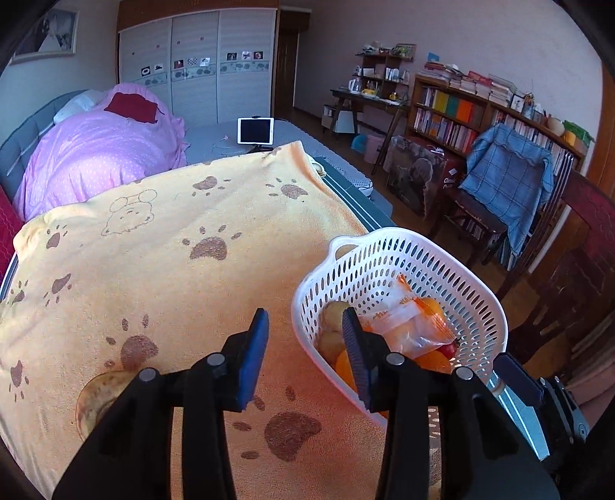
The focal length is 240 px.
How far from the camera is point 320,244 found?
293 mm

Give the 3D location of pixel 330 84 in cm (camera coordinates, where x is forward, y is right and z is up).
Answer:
(313.7, 41.6, 277.7)

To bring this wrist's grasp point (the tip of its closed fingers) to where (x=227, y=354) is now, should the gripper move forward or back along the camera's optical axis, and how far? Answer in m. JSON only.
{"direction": "back", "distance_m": 0.048}

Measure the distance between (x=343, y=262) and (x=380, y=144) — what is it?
8.295ft

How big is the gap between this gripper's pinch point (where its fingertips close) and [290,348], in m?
0.085

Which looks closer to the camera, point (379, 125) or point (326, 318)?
point (326, 318)

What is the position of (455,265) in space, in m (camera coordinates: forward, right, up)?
(0.197, 0.146, -0.011)

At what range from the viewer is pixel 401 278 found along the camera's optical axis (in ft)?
0.663

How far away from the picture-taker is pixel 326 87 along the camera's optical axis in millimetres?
3269

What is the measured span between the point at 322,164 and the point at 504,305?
147.9 centimetres

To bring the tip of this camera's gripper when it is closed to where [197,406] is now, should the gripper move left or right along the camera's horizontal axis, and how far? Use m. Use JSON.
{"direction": "left", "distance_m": 0.032}

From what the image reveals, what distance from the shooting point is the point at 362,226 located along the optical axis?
0.324 metres

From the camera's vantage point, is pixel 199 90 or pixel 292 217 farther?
pixel 199 90

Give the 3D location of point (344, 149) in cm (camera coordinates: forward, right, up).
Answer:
(278.8, 50.5, 133.2)

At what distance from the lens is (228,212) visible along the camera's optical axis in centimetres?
31.2

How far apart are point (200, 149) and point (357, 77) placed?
2284 millimetres

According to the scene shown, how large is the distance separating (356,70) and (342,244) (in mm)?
3258

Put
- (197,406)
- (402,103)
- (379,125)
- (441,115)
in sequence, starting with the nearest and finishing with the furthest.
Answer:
1. (197,406)
2. (441,115)
3. (402,103)
4. (379,125)

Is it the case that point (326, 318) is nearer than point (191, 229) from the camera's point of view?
Yes

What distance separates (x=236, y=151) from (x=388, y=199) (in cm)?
125.6

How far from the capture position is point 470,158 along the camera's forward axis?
1.212 metres

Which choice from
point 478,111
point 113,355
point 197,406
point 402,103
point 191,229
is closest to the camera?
point 197,406

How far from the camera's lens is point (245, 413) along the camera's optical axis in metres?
0.153

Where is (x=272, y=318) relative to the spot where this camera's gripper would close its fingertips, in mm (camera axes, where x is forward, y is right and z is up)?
(87, -31, -26)

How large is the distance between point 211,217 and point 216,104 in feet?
11.510

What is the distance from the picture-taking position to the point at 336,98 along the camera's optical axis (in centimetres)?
305.7

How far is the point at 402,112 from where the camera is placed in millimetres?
1882
